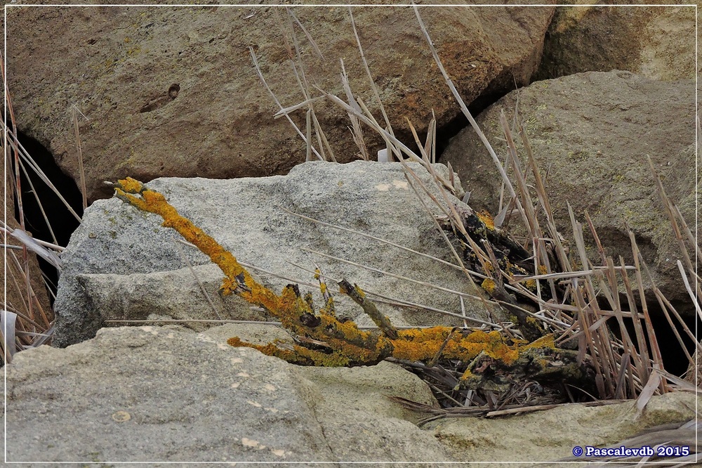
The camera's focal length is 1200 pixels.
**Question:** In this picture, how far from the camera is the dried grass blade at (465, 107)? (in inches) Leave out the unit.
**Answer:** 50.7

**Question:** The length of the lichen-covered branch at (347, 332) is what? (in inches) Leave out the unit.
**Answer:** 19.9

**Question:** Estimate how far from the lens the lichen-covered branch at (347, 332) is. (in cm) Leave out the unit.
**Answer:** 123.3

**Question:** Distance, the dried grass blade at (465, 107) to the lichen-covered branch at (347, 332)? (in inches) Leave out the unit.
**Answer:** 10.7

